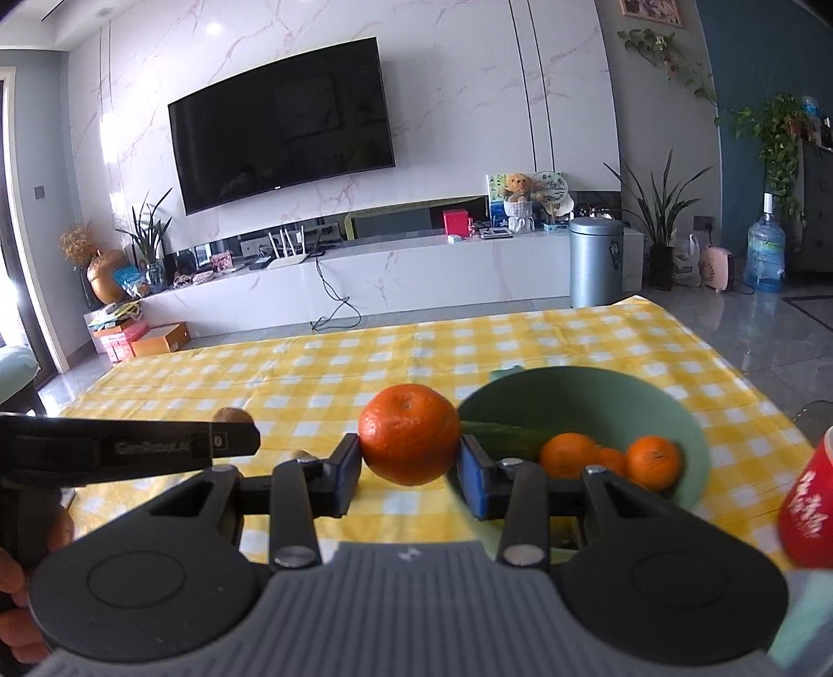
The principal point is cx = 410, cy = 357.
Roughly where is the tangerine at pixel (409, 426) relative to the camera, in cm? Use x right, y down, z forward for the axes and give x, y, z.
(0.0, 2.5, 12.8)
